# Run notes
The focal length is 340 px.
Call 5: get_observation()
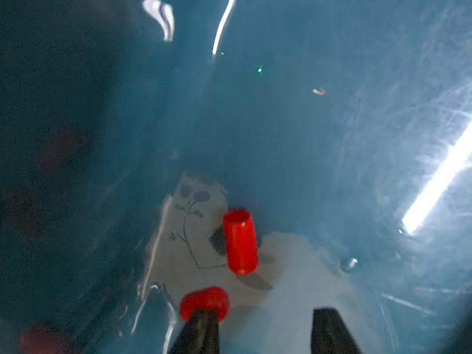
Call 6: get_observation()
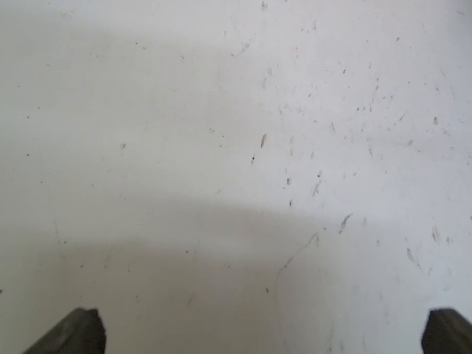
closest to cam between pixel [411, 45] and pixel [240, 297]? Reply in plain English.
That would be pixel [240, 297].

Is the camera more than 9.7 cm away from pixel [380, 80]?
Yes

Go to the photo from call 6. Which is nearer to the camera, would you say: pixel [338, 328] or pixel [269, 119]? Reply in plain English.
It's pixel [338, 328].

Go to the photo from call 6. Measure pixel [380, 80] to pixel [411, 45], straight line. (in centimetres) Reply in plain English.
Looks like 4.4 cm.

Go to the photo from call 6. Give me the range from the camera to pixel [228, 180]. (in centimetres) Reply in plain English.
Estimated at 16.2 cm.

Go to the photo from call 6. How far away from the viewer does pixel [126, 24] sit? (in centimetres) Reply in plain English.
It's about 19.3 cm away.

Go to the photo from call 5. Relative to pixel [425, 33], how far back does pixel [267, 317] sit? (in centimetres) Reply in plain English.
4.6 cm.

